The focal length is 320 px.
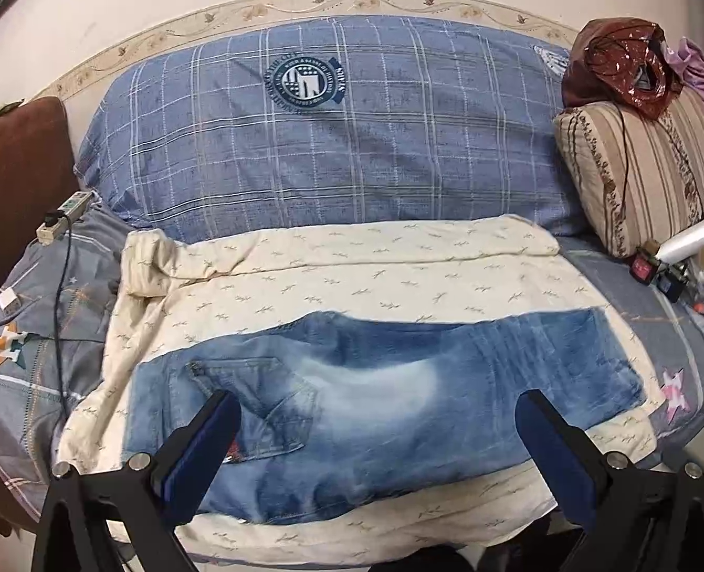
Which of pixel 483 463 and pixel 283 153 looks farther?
pixel 283 153

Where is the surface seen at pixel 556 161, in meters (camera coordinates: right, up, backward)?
(0.448, 0.285, -0.577)

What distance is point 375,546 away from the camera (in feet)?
0.764

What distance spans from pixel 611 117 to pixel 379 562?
2.473 feet

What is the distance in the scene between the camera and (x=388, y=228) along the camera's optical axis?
0.592 meters

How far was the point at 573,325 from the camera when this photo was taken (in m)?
0.339

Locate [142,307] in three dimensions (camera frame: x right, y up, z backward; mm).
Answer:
(-348, -31, -454)

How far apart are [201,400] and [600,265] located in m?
0.685

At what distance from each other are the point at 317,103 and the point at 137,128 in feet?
1.272

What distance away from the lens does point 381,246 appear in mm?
546

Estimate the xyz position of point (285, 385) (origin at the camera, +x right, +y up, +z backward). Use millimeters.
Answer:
(-70, -102, -318)

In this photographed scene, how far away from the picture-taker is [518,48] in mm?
508

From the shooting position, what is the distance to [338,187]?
0.585 meters

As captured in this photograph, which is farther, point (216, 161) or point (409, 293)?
point (216, 161)

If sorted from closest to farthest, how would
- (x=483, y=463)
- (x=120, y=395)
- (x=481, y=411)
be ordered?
(x=483, y=463), (x=481, y=411), (x=120, y=395)

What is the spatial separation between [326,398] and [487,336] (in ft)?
0.636

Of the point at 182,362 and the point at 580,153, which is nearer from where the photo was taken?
the point at 182,362

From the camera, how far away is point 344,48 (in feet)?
1.658

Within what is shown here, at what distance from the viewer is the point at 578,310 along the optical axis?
0.354m

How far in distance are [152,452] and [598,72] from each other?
903 millimetres

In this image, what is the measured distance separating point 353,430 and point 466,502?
0.443 ft

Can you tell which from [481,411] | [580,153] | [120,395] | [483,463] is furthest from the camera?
[580,153]

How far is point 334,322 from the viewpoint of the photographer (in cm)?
36.2
